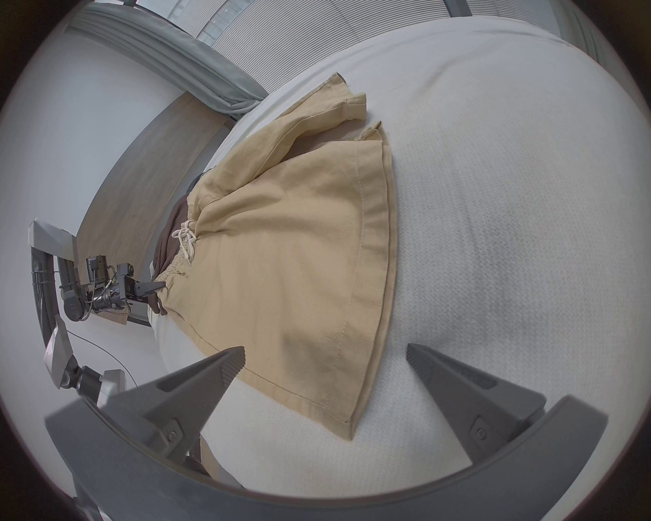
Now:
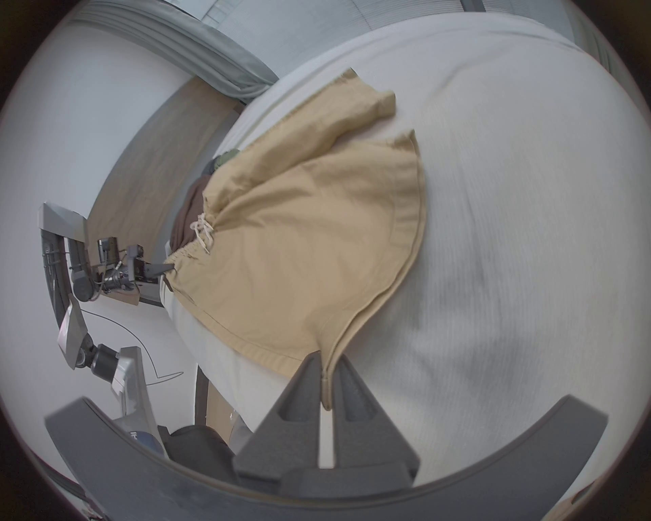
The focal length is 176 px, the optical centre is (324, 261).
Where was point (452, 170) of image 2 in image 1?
[442, 177]
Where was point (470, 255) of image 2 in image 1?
[469, 301]
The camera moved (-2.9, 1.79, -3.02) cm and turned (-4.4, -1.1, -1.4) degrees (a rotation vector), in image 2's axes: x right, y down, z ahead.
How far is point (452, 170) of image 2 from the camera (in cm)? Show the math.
Same point in image 1: (442, 177)
Lens distortion: too large to triangulate
Depth ≈ 10.9 cm
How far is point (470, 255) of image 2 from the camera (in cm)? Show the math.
Same point in image 1: (469, 301)
Lens distortion: too large to triangulate
Depth ≈ 9.1 cm
